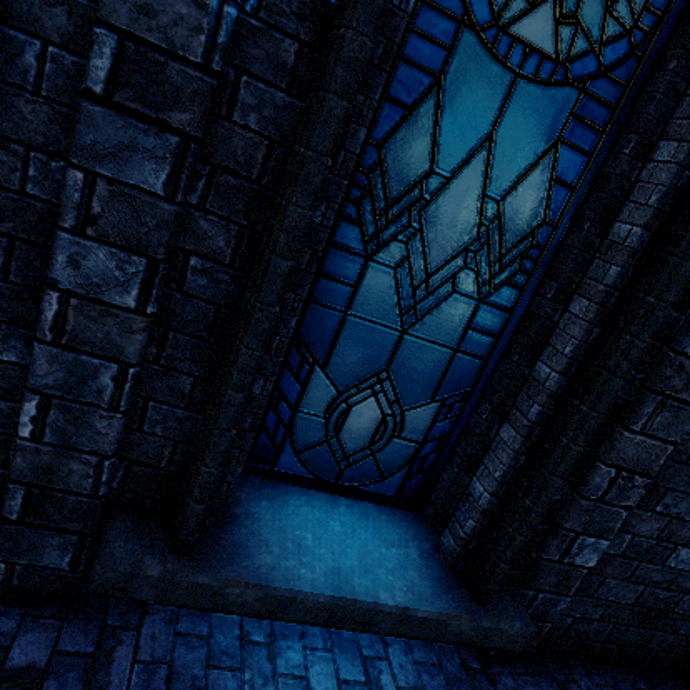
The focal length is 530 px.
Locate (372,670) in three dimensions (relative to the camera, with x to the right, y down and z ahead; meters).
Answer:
(0.16, 1.95, 3.04)

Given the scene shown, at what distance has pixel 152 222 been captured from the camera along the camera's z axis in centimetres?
217

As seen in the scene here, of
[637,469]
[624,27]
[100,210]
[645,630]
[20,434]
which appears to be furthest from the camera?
[645,630]

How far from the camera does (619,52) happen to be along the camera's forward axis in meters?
2.75

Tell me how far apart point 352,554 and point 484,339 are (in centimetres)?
147

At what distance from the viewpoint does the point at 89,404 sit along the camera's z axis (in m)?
2.37

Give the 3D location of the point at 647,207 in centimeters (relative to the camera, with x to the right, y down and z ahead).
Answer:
(143, -64, 259)

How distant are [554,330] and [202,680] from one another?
2673 mm

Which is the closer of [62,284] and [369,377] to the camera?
[62,284]

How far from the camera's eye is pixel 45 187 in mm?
2117

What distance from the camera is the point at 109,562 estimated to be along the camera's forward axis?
7.63ft

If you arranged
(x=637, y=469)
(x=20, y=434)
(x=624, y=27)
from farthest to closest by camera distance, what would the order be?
1. (x=637, y=469)
2. (x=624, y=27)
3. (x=20, y=434)

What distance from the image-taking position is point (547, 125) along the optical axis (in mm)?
2809

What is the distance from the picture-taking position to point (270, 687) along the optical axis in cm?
269

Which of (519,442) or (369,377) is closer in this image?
(519,442)

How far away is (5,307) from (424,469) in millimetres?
2459

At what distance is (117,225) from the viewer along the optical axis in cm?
215

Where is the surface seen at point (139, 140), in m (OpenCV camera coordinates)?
(-0.77, -0.76, 2.07)

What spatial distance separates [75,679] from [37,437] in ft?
3.77

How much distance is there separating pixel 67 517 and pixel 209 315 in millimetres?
1237

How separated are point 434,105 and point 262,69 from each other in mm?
928

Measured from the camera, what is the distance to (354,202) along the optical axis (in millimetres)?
2755

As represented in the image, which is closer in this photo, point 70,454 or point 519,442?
point 70,454
